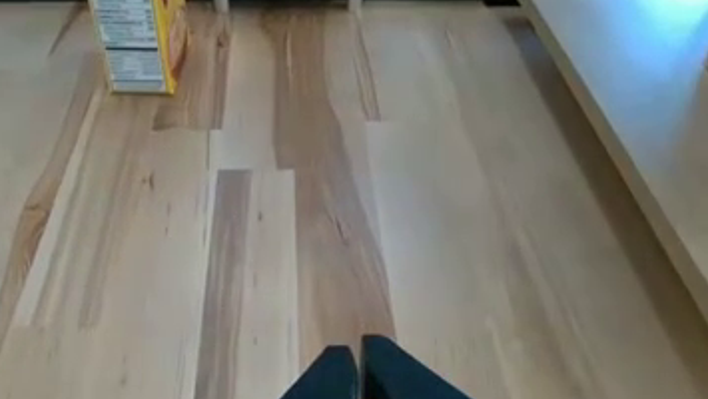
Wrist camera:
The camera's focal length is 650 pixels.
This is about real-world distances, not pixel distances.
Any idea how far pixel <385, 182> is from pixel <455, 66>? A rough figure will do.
In the real scene, pixel <385, 182> and pixel <455, 66> are separated by 14 centimetres, point to point.
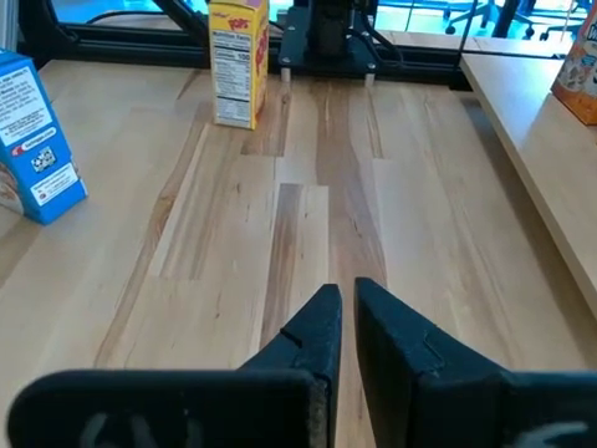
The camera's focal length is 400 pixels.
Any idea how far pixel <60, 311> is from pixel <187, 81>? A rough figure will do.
In the real scene, pixel <60, 311> and pixel <187, 81> are separated by 33 centimetres, point to point.
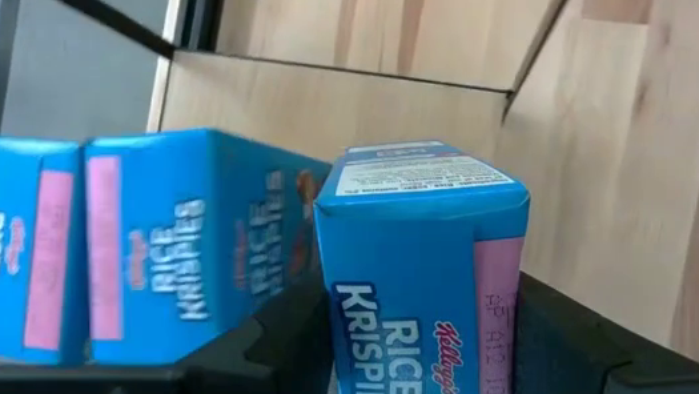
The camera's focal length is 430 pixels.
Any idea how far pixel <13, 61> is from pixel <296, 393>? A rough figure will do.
In the real scene, pixel <13, 61> and pixel <296, 393> are separated by 179 centimetres, point to point.
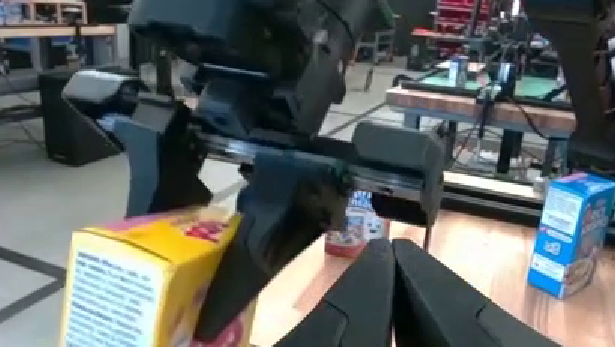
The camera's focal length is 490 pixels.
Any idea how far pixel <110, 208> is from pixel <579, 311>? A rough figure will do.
In the real scene, pixel <110, 208> and pixel <579, 311> are separated by 259 centimetres, point to point.
